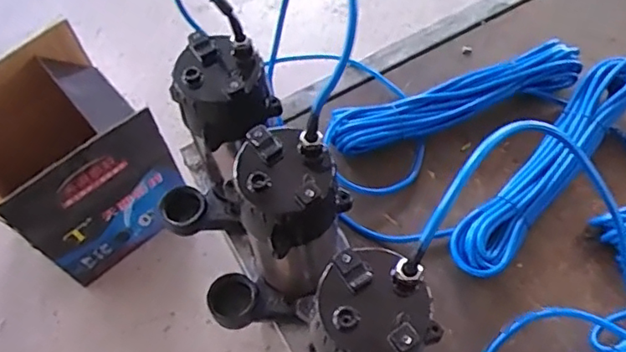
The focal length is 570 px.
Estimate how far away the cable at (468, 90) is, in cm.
74.8
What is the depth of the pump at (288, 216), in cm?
54.7
